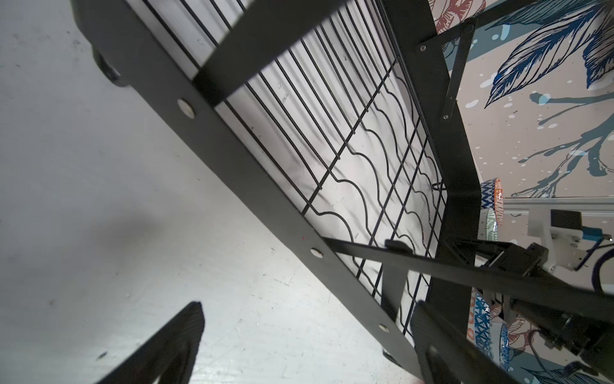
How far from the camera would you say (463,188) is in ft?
1.260

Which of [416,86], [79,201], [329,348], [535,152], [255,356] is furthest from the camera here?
[535,152]

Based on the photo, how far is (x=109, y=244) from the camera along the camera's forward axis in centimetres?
11.2

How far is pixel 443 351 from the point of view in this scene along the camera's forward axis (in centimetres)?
7.3

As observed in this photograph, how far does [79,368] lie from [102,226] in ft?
0.207

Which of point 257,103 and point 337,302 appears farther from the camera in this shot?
point 337,302

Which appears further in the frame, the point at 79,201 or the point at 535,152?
the point at 535,152

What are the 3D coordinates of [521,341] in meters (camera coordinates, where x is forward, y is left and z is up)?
(0.611, -0.611, -0.409)

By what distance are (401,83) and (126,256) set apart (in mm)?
358

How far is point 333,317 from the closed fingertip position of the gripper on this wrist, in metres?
0.146

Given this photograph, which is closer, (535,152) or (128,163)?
(128,163)

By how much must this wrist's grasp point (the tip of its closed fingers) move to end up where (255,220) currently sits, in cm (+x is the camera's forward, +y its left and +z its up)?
(7.2, 3.8, 2.7)

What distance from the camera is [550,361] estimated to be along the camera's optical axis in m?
0.561

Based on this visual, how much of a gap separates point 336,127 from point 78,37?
0.184 meters

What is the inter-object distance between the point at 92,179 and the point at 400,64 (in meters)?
0.341

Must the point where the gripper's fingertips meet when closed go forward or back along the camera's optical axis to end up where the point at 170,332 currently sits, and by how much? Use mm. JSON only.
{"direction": "back", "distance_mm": 20}

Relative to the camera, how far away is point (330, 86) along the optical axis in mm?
217

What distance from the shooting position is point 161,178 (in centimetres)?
12.8

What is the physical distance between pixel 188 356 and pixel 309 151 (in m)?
0.156

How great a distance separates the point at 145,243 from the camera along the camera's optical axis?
12.2cm

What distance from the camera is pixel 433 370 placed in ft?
0.261

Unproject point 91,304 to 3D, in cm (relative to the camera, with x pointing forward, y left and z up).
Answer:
(10.7, 10.6, -5.4)

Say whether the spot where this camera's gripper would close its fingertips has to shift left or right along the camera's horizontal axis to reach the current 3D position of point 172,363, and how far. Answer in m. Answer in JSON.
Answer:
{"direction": "left", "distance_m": 0.046}

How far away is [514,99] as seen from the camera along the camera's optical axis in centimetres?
51.2

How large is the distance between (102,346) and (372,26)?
35.9 centimetres

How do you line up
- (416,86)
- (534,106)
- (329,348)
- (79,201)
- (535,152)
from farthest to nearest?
1. (535,152)
2. (534,106)
3. (416,86)
4. (329,348)
5. (79,201)

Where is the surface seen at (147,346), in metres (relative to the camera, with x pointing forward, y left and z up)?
(0.068, 0.050, -0.047)
